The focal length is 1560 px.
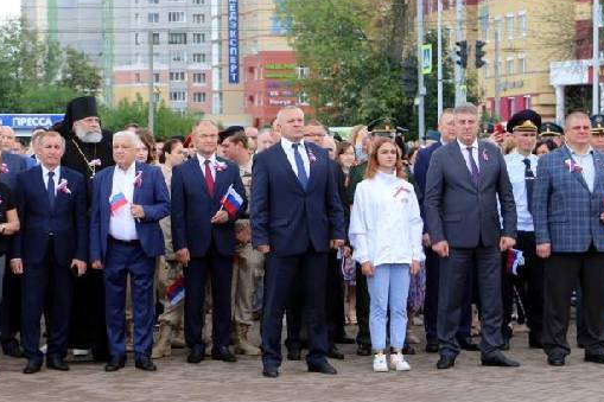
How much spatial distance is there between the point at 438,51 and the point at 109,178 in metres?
43.9

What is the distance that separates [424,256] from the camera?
13.4 metres

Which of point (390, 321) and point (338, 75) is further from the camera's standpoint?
point (338, 75)

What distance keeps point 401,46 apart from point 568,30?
7019 millimetres

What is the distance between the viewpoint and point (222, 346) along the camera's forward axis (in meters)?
13.5

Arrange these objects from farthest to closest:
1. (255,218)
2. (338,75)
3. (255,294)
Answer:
1. (338,75)
2. (255,294)
3. (255,218)

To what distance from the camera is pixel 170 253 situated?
1374 cm

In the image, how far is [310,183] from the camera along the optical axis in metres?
12.9

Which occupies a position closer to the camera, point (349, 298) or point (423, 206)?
point (423, 206)

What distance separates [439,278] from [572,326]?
116 inches

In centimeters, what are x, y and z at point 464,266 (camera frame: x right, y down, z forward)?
(137, 55, 1314)

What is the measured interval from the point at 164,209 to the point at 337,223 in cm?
145

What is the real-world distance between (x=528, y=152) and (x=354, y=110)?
45.8 meters

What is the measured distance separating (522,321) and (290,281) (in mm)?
3934

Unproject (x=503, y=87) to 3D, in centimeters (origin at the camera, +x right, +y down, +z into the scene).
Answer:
(1021, -576, 7905)

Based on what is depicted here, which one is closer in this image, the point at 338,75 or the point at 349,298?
the point at 349,298

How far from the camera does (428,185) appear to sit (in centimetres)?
1320

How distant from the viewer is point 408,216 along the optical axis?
13.0 metres

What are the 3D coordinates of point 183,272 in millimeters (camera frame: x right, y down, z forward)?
(-1041, 624, 13693)

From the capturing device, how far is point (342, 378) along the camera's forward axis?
12.4m

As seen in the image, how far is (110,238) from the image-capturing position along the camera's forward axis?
13059 mm

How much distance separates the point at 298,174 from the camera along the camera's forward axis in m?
12.9

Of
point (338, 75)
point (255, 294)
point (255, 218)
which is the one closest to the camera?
point (255, 218)
